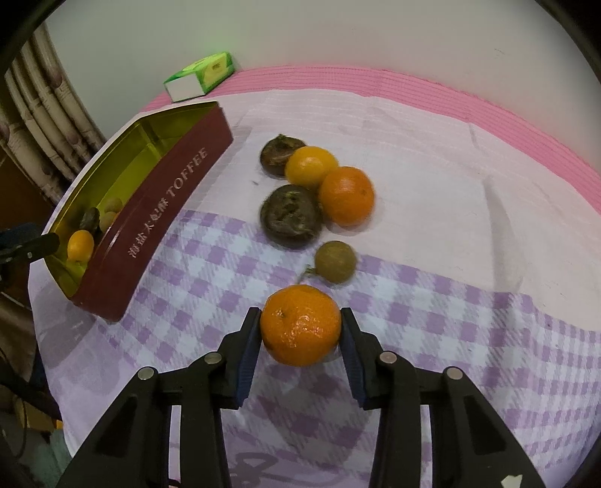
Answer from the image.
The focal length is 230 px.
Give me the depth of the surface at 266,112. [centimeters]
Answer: 25.0 cm
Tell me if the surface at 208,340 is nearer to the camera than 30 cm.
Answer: Yes
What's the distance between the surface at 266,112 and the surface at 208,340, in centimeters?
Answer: 26.3 cm
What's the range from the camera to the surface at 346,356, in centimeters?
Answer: 9.1 cm
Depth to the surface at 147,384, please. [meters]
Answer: 0.057 m
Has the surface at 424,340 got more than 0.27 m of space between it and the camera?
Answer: No
